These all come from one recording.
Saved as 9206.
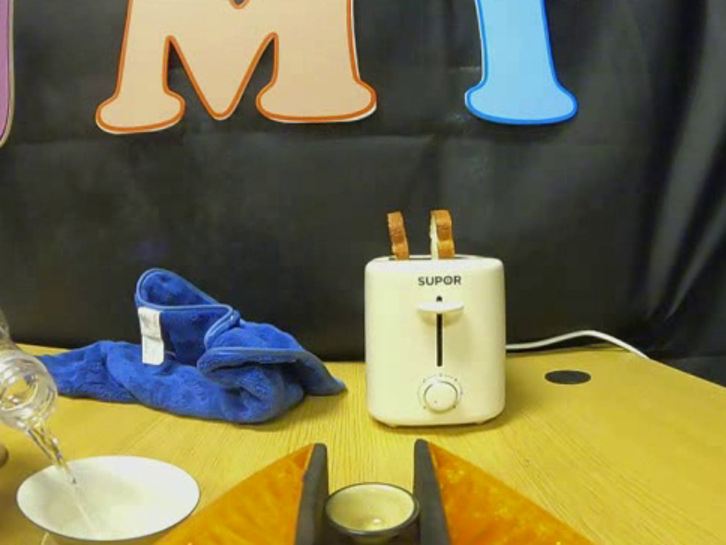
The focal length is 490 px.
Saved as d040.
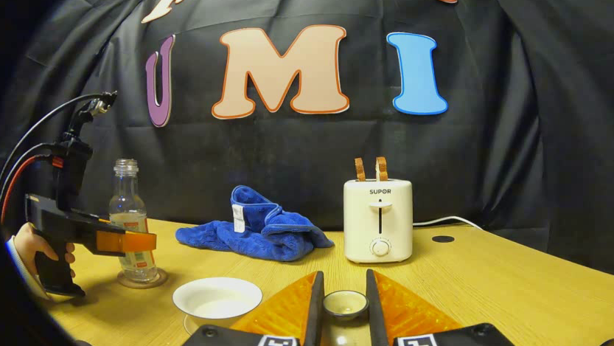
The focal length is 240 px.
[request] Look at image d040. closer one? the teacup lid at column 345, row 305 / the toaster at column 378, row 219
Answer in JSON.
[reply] {"value": "teacup lid"}
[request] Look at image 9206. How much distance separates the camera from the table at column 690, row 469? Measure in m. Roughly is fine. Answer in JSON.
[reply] {"value_m": 0.28}
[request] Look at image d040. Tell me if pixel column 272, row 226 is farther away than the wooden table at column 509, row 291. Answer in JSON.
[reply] {"value": true}
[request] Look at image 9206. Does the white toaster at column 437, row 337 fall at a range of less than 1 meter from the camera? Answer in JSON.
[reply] {"value": true}
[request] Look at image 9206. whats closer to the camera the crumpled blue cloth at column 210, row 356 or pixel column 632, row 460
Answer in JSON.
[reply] {"value": "pixel column 632, row 460"}
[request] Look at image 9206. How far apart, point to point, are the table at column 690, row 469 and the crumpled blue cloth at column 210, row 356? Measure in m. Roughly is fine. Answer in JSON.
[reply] {"value_m": 0.42}
